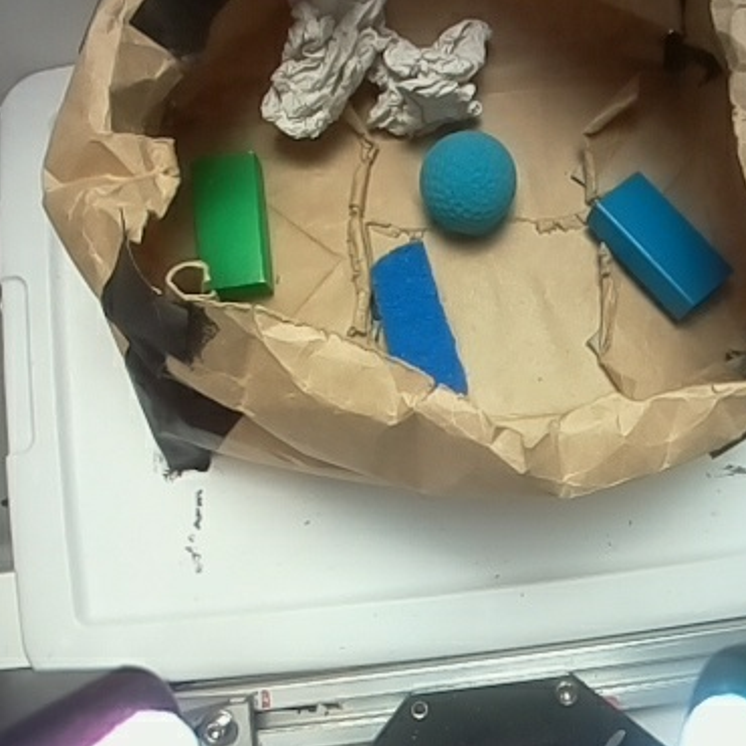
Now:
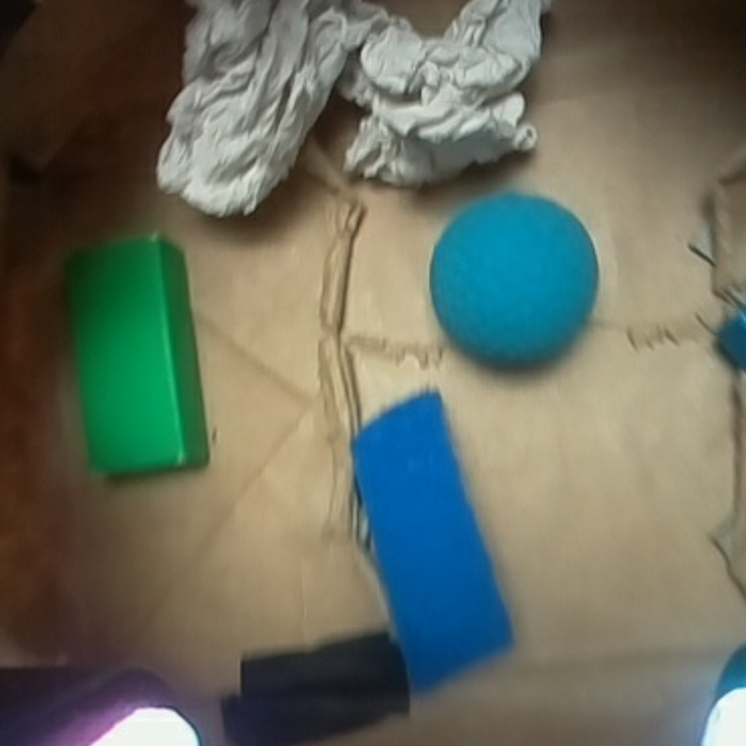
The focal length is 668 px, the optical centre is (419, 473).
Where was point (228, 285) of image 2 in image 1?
[290, 189]
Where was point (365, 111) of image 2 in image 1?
[382, 89]
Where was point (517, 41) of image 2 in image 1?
[471, 54]
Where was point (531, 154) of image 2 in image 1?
[477, 121]
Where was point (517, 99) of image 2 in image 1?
[471, 86]
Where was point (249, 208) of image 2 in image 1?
[314, 134]
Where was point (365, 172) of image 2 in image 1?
[380, 126]
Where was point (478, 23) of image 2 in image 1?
[450, 42]
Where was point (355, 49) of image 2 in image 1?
[381, 51]
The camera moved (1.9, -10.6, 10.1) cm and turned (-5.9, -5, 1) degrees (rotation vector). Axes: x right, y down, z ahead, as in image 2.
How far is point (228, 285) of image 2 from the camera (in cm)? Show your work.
Same point in image 1: (290, 189)
Lens distortion: small
Corrected for the turn = (290, 189) rotated by (5.9, 5, -1) degrees = (339, 110)
Parallax in y = 110 − 285 = -175 px
Pixels from centre = 110 − 473 = -363 px
Depth = (focal length × move down − pixels from centre × move ahead) / parallax = (668 × (-10.6) − (-363) × 10.1) / (-175) = (-7080.8 − (-3666.3)) / (-175) = -3414.5 / (-175) = 19.5 cm
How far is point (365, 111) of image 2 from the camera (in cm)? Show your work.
Same point in image 1: (382, 89)
Lens distortion: too large to triangulate
Depth by eye ≈ 18.1 cm
